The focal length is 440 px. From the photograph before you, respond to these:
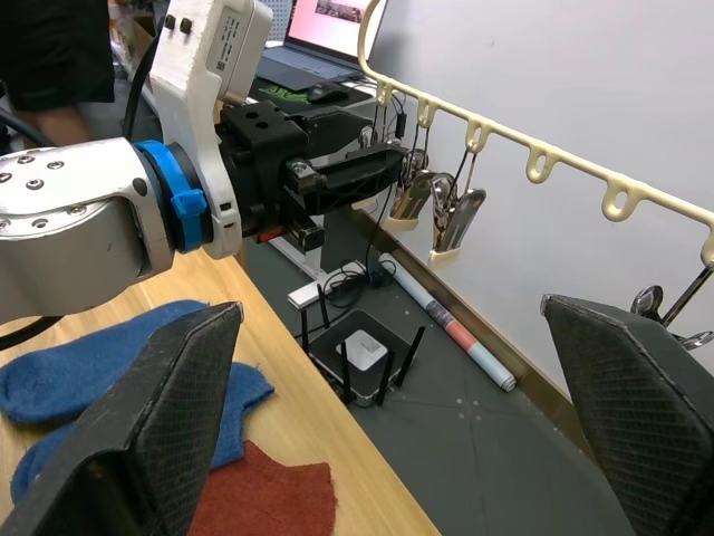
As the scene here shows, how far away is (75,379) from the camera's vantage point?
13.45 inches

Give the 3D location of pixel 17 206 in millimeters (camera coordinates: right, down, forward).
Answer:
(-124, -22, 156)

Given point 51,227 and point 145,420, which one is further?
point 51,227

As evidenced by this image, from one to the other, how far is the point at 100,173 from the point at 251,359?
24.6cm

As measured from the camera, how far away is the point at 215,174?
188mm

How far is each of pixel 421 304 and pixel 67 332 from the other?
1.081 m

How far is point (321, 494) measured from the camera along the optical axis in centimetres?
30.7

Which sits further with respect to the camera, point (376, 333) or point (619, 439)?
point (376, 333)

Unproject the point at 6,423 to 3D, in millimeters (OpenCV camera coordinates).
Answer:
(-267, 120, 325)

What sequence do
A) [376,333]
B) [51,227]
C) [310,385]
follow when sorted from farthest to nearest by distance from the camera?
[376,333] > [310,385] > [51,227]

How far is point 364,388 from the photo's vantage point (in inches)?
41.63

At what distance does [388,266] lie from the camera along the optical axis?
1.428 m

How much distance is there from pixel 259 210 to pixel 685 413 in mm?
183

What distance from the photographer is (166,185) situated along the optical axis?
0.188 meters

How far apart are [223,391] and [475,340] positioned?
4.015 feet

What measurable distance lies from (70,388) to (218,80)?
0.939 ft

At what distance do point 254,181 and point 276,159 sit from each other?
1.5 cm

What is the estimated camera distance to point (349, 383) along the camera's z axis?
104.2 centimetres

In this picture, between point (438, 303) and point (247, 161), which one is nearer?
point (247, 161)

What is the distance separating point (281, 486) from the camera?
30.8cm

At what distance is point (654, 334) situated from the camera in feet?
0.246

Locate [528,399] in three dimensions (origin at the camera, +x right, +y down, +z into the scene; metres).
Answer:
(0.461, 0.361, 1.171)

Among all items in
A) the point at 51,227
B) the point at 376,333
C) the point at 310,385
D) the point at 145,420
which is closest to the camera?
the point at 145,420
